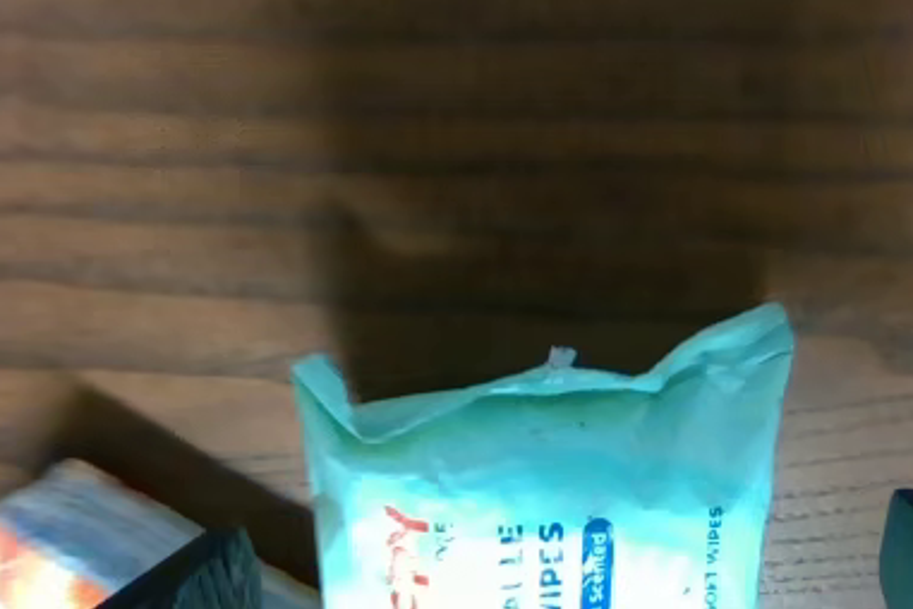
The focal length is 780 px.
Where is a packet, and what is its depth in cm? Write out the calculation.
Pixel: (540, 499)
Endpoints: (321, 566), (764, 515)
Apparent size = √((764 - 321)² + (566 - 515)²) = 446 px
True size ≈ 6.6 cm
Distance from the camera = focal length · true size / apparent size = 780 · 6.6 / 446 = 11.5 cm
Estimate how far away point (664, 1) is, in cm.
13.2
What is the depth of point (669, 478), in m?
0.12
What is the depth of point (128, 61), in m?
0.14
